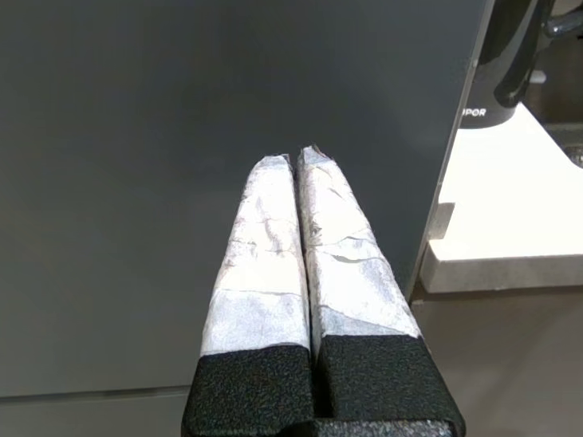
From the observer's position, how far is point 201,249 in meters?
0.283

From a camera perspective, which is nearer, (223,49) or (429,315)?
(223,49)

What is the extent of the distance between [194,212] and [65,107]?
8.3cm

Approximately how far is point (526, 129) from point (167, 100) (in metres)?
0.468

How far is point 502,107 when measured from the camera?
1.837 ft

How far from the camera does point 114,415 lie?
15.54 inches

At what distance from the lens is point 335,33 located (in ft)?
0.684

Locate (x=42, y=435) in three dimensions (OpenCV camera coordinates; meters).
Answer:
(-0.198, 0.173, 0.399)

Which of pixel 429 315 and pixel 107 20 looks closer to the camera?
pixel 107 20

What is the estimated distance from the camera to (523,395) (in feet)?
2.093

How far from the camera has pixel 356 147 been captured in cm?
25.0

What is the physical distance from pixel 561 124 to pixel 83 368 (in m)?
0.928

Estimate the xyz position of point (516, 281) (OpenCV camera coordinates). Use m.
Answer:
(0.186, 0.052, 0.452)

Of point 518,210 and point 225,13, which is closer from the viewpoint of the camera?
point 225,13

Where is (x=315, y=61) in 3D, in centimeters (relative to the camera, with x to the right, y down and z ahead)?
(0.9, -6.5, 21.5)

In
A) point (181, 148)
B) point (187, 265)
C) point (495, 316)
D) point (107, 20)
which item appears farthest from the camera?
point (495, 316)

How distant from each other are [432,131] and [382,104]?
3.1 centimetres

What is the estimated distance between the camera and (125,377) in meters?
0.365

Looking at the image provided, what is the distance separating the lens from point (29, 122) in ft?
0.694

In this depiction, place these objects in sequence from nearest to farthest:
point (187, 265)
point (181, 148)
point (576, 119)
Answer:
point (181, 148) < point (187, 265) < point (576, 119)

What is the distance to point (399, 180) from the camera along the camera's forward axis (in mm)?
269

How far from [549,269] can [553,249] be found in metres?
0.019
